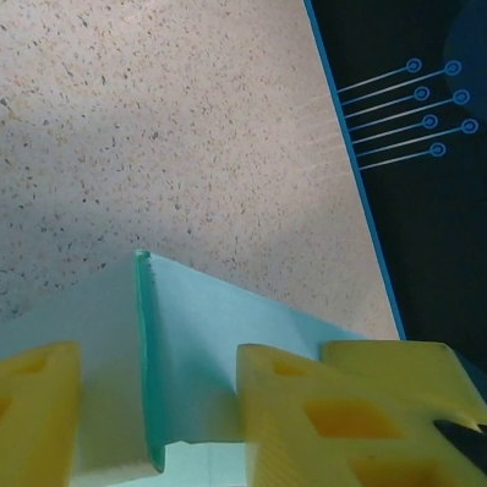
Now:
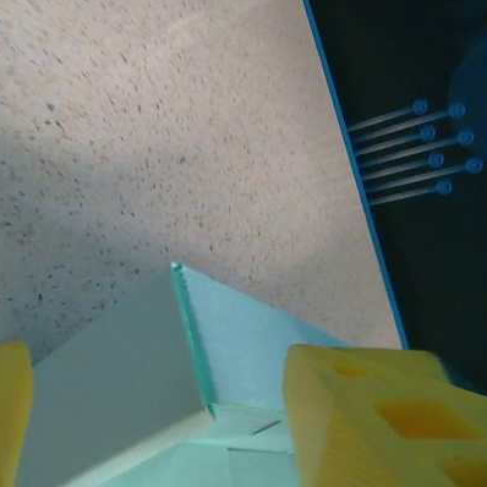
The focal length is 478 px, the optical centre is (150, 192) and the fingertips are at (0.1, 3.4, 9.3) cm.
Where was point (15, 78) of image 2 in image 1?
out of view
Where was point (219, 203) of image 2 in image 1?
[198, 181]
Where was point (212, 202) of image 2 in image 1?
[190, 180]
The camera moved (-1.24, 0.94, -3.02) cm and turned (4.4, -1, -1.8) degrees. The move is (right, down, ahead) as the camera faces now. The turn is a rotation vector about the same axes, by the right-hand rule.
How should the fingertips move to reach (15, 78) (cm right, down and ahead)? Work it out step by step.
Same point in image 1: out of view, so can't triangulate
Depth ≈ 22.3 cm
Right of the camera = (x - centre x) * depth / focal length = (15 - 150) * 22.3 / 478 = -6.3 cm
Down from the camera = (y - centre y) * depth / focal length = (78 - 192) * 22.3 / 478 = -5.3 cm
From the fingertips = (right, down, depth) - fingertips = (-6.3, -5.3, 22.3) - (0.1, 3.4, 9.3) = (-6.4, -8.7, 13.0) cm
Between the fingers? no
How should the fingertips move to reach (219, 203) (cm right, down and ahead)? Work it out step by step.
Same point in image 1: (198, 181)
Lens distortion: small
Corrected for the turn = (198, 181) rotated by (-4.4, 1, 1.8) degrees = (206, 219)
Shift in y = 219 - 203 = 16 px
Pixels from centre = 219 - 192 = 27 px
Depth = (focal length * move down - pixels from centre * move ahead) / shift = (478 * 0.94 - 27 * (-3.02)) / 16 = (449.32 - (-81.54)) / 16 = 530.86 / 16 = 33.2 cm
Right of the camera = (x - centre x) * depth / focal length = (219 - 150) * 33.2 / 478 = 4.8 cm
Down from the camera = (y - centre y) * depth / focal length = (203 - 192) * 33.2 / 478 = 0.8 cm
From the fingertips = (right, down, depth) - fingertips = (4.8, 0.8, 33.2) - (0.1, 3.4, 9.3) = (4.7, -2.6, 23.9) cm
Between the fingers? no
